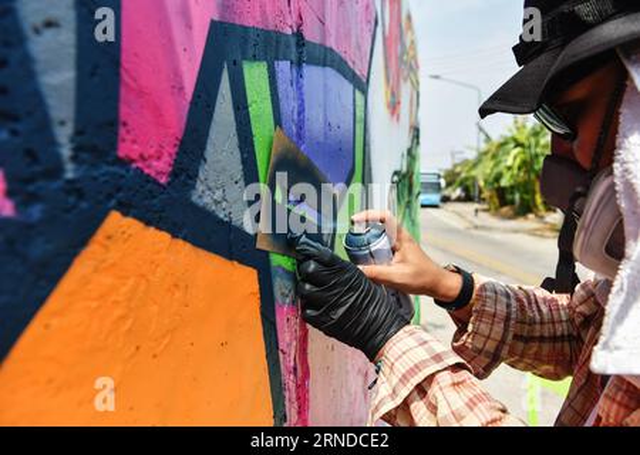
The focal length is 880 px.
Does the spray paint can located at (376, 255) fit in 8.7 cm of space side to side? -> Yes.
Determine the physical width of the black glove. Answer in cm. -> It measures about 9 cm.
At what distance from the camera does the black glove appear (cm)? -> Around 117 cm.
